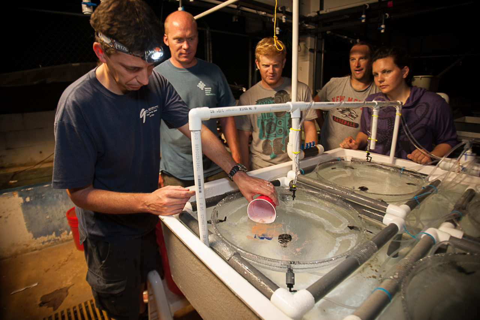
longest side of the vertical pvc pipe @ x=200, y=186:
12.1 in
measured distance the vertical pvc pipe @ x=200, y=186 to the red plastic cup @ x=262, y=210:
11.9 in
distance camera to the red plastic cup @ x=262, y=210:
39.4 in
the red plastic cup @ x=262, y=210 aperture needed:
3.6 in
